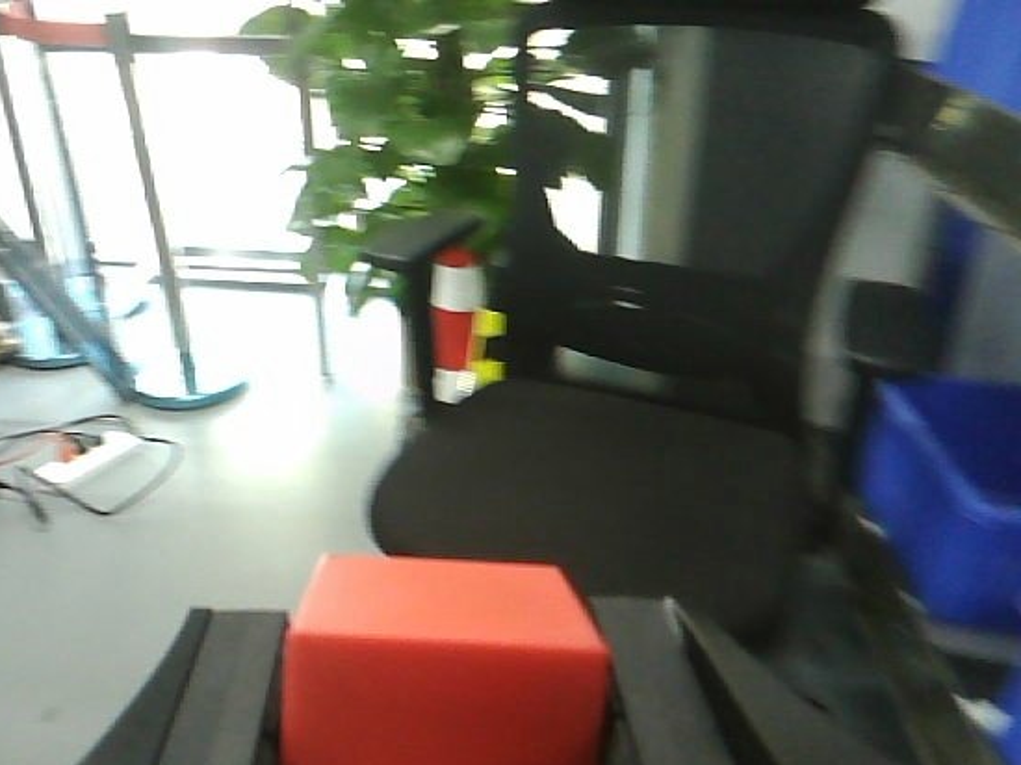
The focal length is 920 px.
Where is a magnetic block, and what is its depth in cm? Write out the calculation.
Position in the image: (446, 682)
Opposite edges: (283, 724), (602, 724)
Span in pixels = 602 - 283 = 319 px
Physical span ≈ 3.1 cm
Depth = focal length * physical span / span in pixels = 920 * 3.1 / 319 = 8.9 cm
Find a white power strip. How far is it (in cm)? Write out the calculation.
Position in the image: (119, 444)
Opposite edges: (46, 481), (135, 435)
Span in pixels = sqrt((135 - 46)^2 + (481 - 435)^2) = 100 px
Physical span ≈ 21.6 cm
Depth = focal length * physical span / span in pixels = 920 * 21.6 / 100 = 198.7 cm
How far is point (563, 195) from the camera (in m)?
1.251
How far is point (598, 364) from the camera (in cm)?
133.0
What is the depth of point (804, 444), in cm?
117.3
